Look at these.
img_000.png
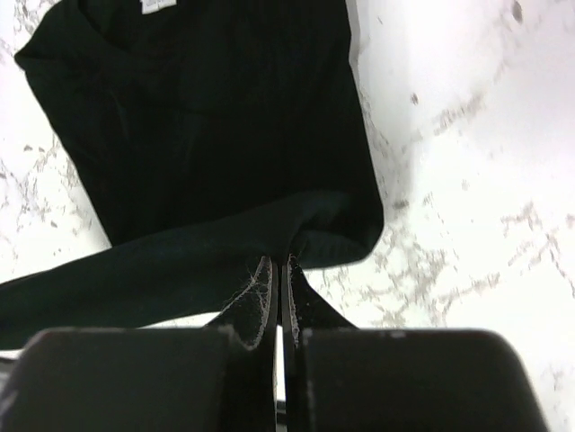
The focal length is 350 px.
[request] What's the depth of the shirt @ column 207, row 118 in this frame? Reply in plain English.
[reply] 31.5cm, roughly.
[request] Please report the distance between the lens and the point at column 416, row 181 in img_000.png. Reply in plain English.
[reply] The camera is 28.1cm from the point at column 416, row 181 in img_000.png.
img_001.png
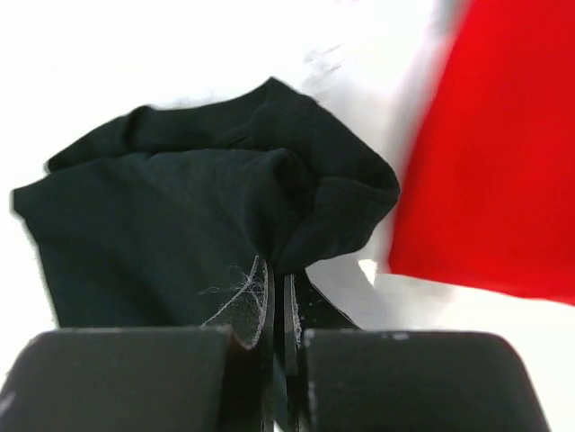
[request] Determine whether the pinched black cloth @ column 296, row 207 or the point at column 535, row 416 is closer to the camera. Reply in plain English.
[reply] Going with the point at column 535, row 416.
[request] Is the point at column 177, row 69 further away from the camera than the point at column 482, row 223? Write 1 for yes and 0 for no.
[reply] 1
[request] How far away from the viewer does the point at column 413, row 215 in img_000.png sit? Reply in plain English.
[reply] About 29.0cm.
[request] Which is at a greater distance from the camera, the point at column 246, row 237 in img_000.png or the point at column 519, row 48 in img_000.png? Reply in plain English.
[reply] the point at column 519, row 48 in img_000.png
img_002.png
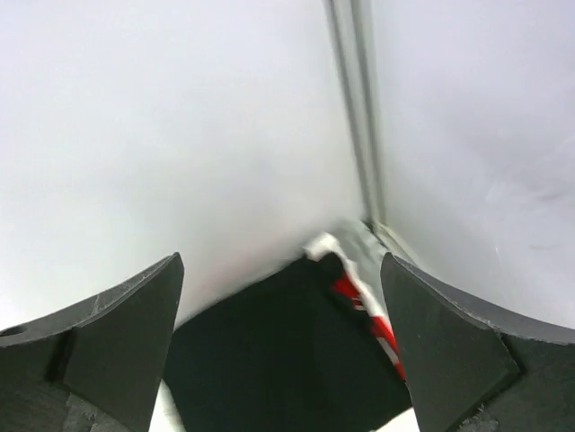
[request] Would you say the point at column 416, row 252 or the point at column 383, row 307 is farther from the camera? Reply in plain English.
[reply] It would be the point at column 416, row 252.
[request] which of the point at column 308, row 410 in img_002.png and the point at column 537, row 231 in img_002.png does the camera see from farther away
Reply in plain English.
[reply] The point at column 308, row 410 in img_002.png lies farther out.
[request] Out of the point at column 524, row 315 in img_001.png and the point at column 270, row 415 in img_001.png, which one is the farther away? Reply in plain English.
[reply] The point at column 524, row 315 in img_001.png is the more distant one.
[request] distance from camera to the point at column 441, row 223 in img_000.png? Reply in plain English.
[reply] Approximately 28.5cm.
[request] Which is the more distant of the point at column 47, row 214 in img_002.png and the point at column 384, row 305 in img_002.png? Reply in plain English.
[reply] The point at column 384, row 305 in img_002.png, I'd say.
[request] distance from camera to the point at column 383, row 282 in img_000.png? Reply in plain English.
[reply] About 31.7cm from the camera.
